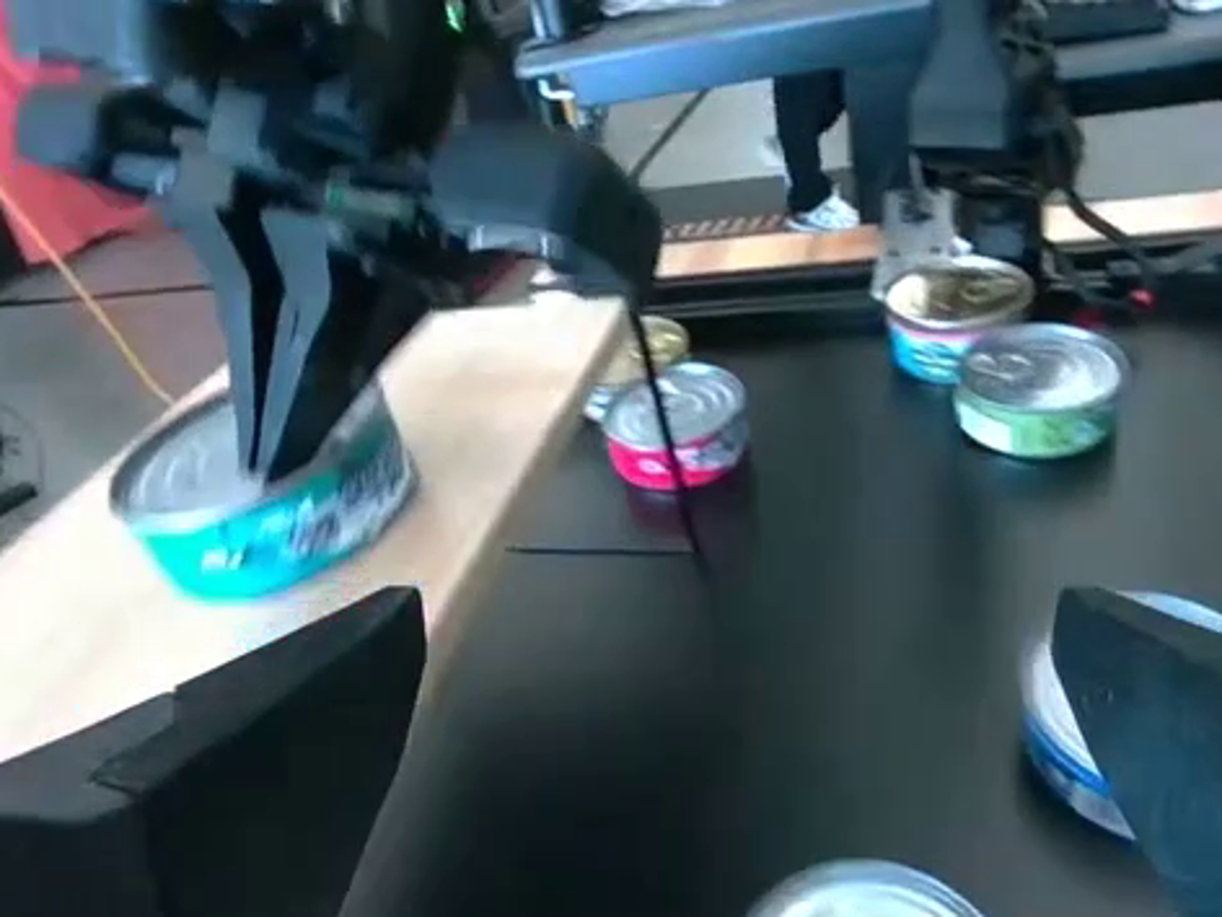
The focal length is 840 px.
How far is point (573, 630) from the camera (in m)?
0.426
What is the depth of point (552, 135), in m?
0.189
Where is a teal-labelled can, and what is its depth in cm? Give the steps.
Pixel: (260, 493)
Opposite edges: (143, 546), (395, 420)
Apparent size = sqrt((395 - 143)^2 + (546 - 420)^2) = 282 px
Physical size: about 8.0 cm
Depth = focal length * physical size / apparent size = 840 * 8.0 / 282 = 23.8 cm
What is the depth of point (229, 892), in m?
0.067
